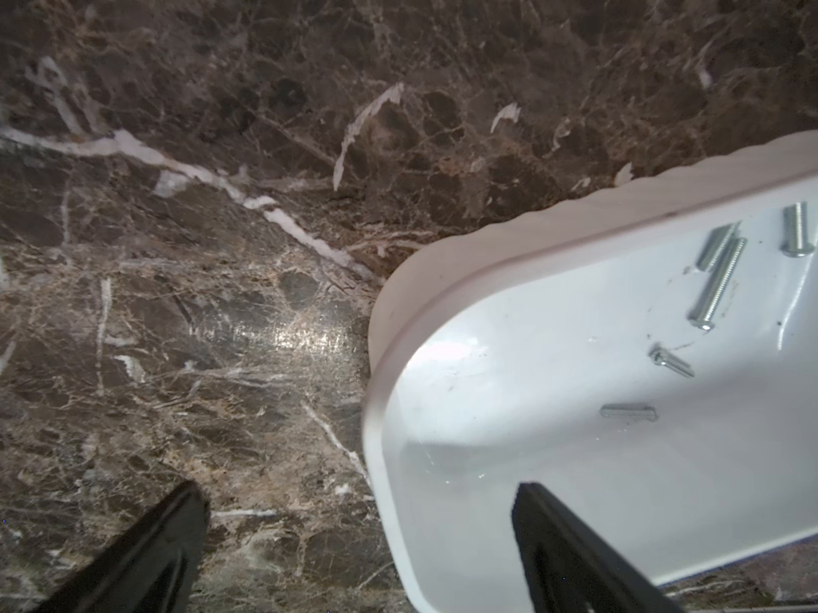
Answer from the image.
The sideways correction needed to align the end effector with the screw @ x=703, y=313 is 7.0 inches to the right.
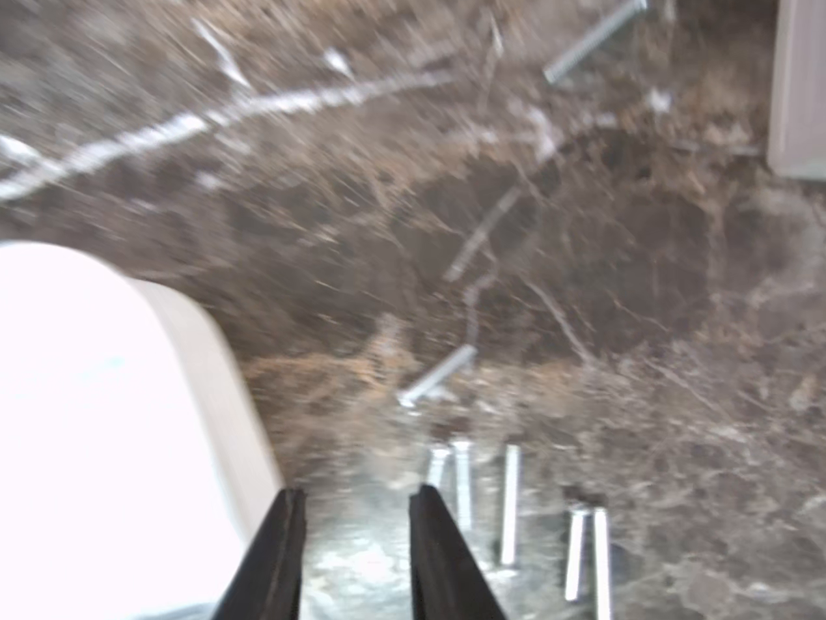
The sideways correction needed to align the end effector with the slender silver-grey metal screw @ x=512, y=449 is 2.4 inches to the right.
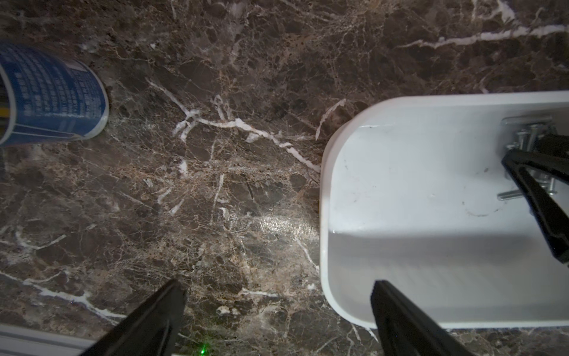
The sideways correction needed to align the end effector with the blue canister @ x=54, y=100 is 6.1 inches to the left.
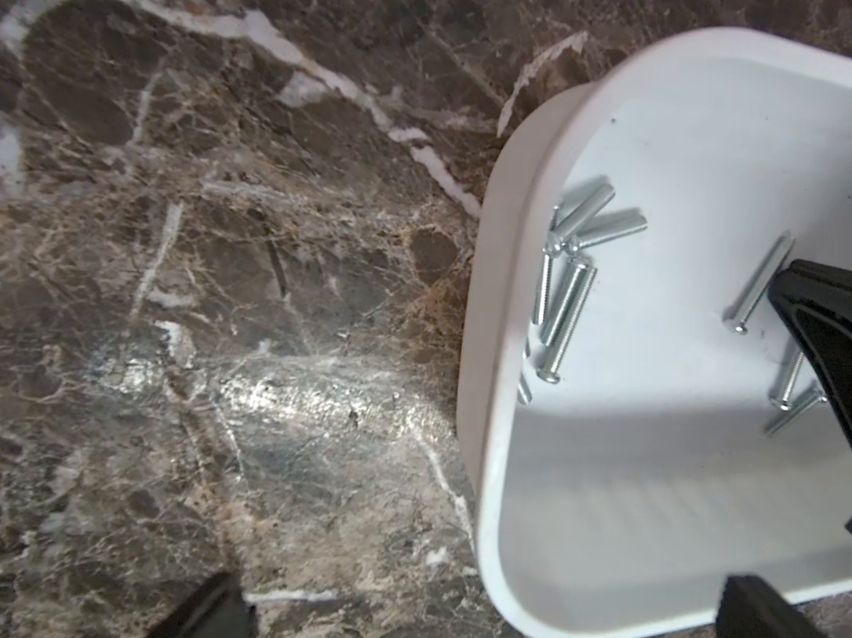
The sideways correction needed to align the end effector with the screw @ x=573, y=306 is 1.3 inches to the right.
